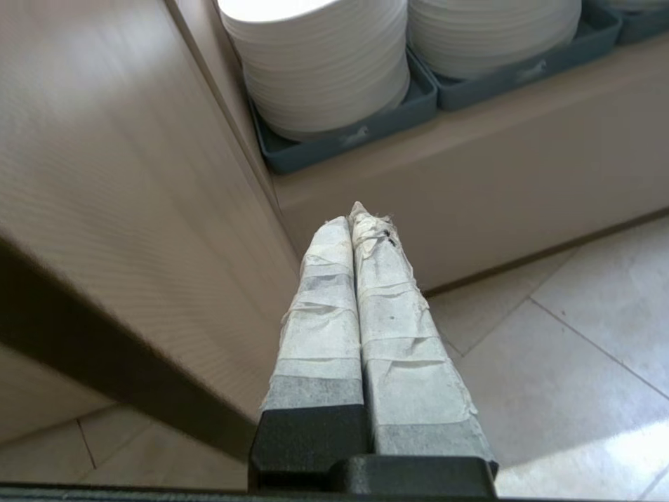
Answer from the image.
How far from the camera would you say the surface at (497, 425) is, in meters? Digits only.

0.819

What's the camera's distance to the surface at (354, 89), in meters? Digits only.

0.624

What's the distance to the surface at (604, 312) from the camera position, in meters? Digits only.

0.896

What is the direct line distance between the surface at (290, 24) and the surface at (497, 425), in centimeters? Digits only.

73.6

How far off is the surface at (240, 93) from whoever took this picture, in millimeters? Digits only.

681

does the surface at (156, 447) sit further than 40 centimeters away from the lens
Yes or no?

Yes

